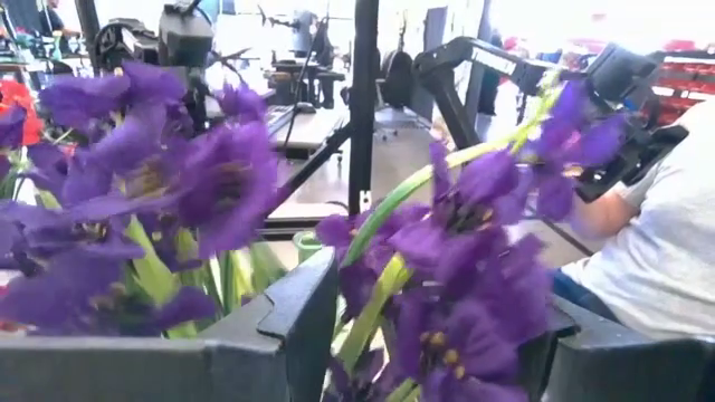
Input: How far is pixel column 248, row 312 away from pixel column 374, row 87? (Unit: centimetres)
Output: 60.0 cm.
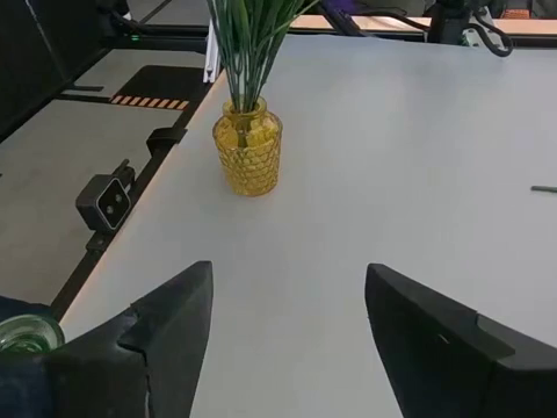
Input: How far is pixel column 302, row 210 away from pixel column 388, row 391? (Unit: centimetres)
Output: 19.4 cm.
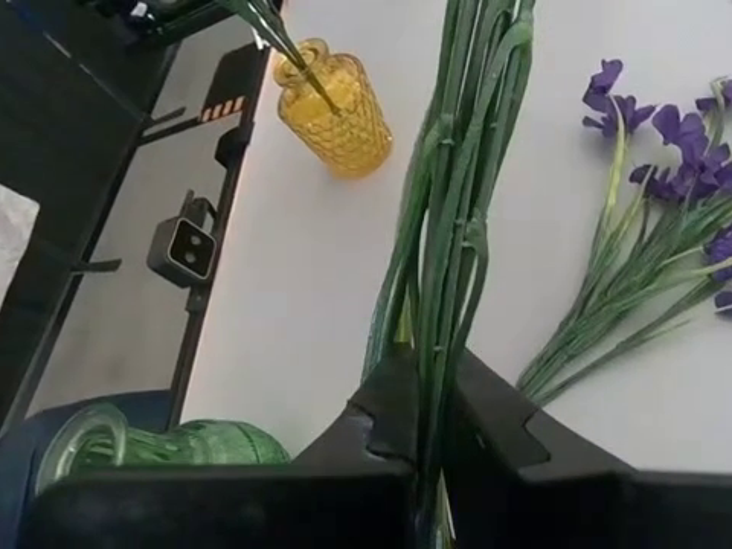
Input: How far is pixel column 122, row 420 away from pixel column 278, row 183? (Unit: centimetres)
Output: 28.9 cm.
